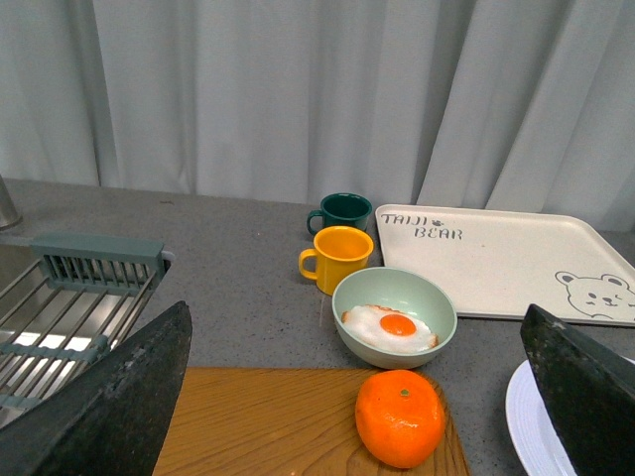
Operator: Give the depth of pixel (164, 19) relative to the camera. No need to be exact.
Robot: 58 centimetres
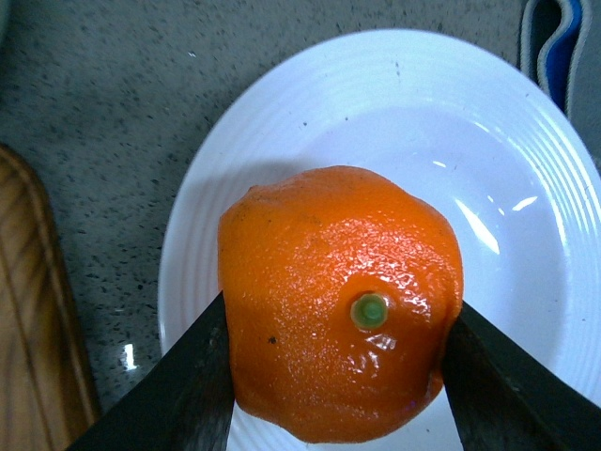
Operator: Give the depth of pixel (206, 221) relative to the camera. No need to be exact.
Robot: 13 centimetres
